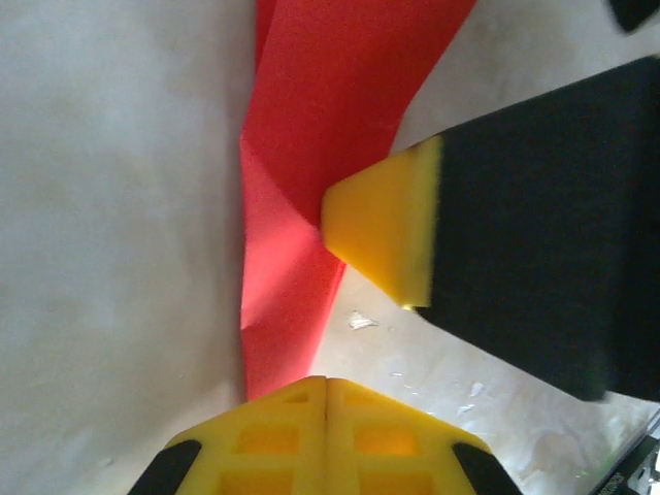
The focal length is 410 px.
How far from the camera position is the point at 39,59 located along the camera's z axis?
0.224 feet

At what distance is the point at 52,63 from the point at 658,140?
10.3cm

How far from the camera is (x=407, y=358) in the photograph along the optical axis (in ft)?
0.464

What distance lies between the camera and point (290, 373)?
110 millimetres

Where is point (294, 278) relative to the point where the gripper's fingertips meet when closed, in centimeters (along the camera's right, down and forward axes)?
(-0.8, -2.7, 1.1)

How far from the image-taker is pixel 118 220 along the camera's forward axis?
3.15 inches

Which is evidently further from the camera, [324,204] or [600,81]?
[324,204]

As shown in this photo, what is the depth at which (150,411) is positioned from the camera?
9.1 cm

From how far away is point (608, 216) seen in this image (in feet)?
0.211

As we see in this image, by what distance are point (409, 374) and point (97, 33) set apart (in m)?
0.131

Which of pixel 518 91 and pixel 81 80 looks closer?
pixel 81 80

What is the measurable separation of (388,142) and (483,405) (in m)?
0.129

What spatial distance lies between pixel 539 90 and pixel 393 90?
0.082 meters

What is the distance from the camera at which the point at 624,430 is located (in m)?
0.320

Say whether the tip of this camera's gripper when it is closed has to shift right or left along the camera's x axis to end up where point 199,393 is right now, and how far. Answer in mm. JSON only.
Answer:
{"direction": "left", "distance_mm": 31}

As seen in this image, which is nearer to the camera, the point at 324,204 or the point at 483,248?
the point at 483,248

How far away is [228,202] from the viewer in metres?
0.093

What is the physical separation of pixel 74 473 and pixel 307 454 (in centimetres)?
5.8

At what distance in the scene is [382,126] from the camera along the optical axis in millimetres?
114

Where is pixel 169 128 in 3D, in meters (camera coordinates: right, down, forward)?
(-0.031, -0.025, 0.082)

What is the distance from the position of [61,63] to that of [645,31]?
0.260m

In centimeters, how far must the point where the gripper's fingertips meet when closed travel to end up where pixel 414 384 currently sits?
6.3

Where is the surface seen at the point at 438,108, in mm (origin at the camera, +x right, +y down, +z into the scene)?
(36, -45, 127)

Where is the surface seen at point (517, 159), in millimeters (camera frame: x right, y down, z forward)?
(33, -16, 69)

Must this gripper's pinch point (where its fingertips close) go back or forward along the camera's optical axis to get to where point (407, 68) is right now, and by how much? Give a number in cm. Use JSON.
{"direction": "forward", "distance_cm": 2.1}

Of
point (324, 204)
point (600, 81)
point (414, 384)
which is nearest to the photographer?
point (600, 81)

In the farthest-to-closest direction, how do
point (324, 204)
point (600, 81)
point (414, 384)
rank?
1. point (414, 384)
2. point (324, 204)
3. point (600, 81)
